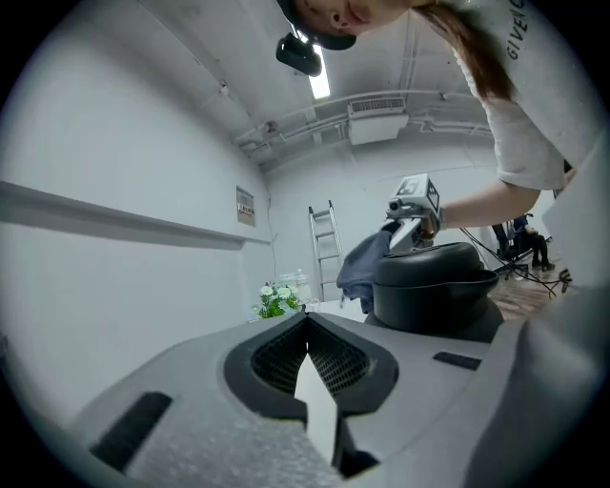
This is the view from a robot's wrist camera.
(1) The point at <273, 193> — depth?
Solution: about 278.7 cm
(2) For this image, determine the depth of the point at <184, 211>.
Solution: about 108.7 cm
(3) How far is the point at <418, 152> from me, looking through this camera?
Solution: about 215.3 cm
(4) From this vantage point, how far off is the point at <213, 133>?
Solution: about 151.2 cm
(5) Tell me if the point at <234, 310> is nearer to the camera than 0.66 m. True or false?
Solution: false
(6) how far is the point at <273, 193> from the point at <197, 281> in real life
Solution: about 215.5 cm
